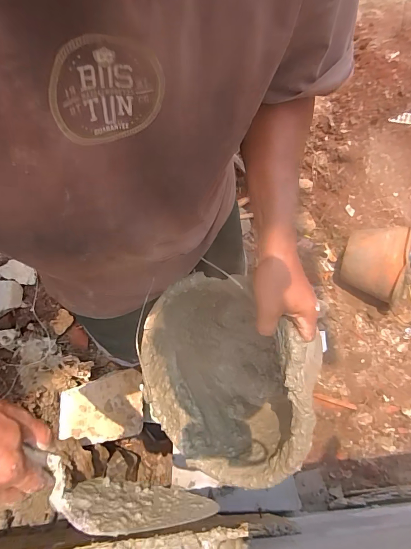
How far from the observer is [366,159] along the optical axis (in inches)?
56.59

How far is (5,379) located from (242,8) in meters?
0.960

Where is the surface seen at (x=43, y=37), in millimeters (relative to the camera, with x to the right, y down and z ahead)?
(-83, -120, 179)

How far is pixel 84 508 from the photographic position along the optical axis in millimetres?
352

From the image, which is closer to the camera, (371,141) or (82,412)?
(82,412)

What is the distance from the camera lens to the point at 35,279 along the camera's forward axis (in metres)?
0.924

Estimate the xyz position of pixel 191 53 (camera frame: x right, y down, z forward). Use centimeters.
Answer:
(-0.9, -14.2, 22.7)

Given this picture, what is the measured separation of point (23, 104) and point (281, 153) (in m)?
0.247

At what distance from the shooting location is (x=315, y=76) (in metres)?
0.319

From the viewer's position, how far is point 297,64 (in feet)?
1.006

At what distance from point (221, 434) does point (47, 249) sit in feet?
1.313

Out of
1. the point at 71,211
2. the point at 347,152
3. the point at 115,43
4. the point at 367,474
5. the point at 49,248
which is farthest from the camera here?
the point at 347,152

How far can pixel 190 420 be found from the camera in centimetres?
56.0

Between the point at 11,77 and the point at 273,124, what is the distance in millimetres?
255

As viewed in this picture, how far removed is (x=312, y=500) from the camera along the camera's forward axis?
3.184 feet

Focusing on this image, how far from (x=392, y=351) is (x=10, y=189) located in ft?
4.123

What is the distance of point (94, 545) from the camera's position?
46.1cm

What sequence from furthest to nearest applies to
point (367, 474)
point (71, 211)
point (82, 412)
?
point (367, 474), point (82, 412), point (71, 211)

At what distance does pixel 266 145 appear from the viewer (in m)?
0.372

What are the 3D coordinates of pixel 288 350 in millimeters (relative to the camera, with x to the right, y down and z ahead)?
(95, 87, 400)

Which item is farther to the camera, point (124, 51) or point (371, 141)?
point (371, 141)

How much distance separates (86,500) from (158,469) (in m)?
0.723

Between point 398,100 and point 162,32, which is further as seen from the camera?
point 398,100
